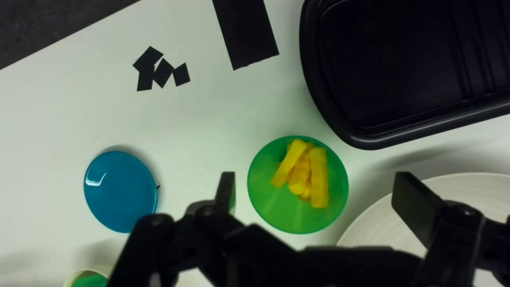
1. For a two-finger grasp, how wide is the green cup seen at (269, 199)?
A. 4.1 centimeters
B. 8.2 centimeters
B
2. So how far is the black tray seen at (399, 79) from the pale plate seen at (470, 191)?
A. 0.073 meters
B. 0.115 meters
B
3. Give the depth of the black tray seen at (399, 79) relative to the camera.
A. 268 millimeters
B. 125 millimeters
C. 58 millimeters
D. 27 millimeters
A
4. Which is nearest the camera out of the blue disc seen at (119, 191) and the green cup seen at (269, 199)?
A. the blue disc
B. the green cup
B
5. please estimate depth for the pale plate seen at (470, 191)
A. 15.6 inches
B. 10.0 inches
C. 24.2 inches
B
